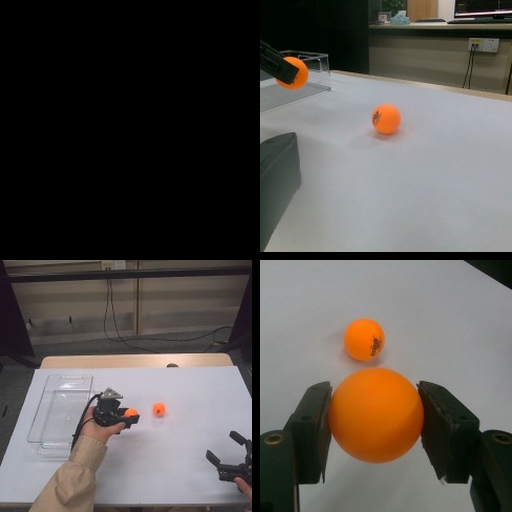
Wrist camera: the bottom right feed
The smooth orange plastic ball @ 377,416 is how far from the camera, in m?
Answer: 0.071 m
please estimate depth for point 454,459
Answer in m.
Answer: 0.075 m
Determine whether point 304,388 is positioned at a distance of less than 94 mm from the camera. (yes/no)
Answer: no
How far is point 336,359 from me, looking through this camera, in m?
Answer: 0.223 m
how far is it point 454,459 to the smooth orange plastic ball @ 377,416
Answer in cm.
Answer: 2.8 cm
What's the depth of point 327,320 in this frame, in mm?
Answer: 249 mm
